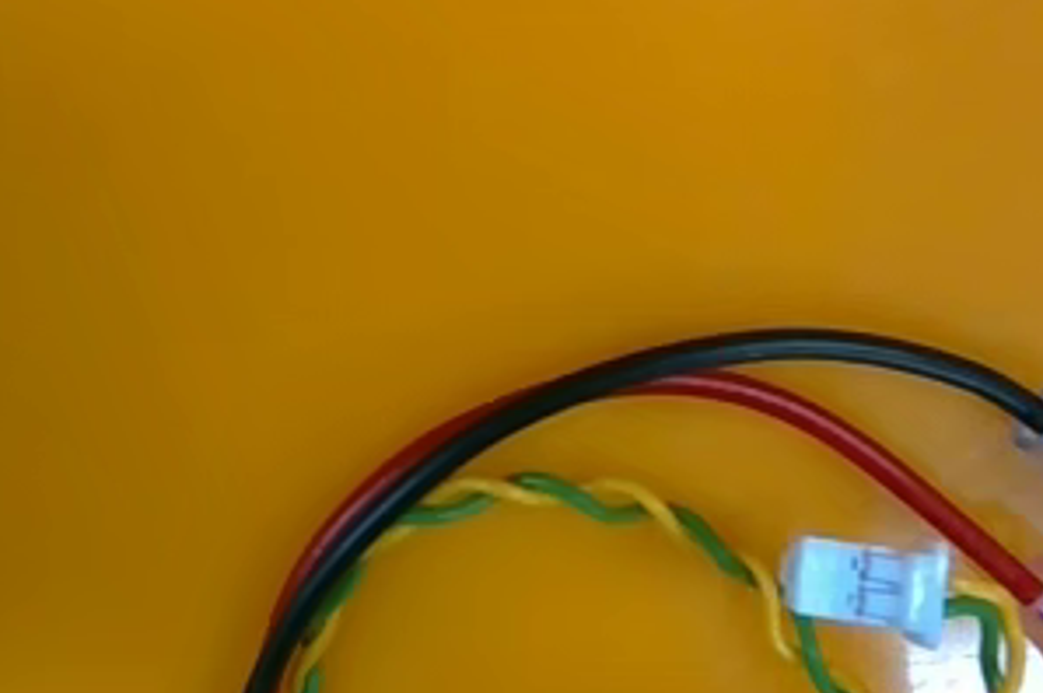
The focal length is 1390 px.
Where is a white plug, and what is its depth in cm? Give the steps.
Pixel: (838, 582)
Edges: (780, 584), (948, 598)
Span in the image = sqrt((948 - 780)^2 + (598 - 584)^2) = 169 px
Real span ≈ 1.2 cm
Depth = focal length * real span / span in the image = 1390 * 1.2 / 169 = 9.9 cm
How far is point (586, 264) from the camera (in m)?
0.085
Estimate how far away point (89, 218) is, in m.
0.083
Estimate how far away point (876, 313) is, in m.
0.087
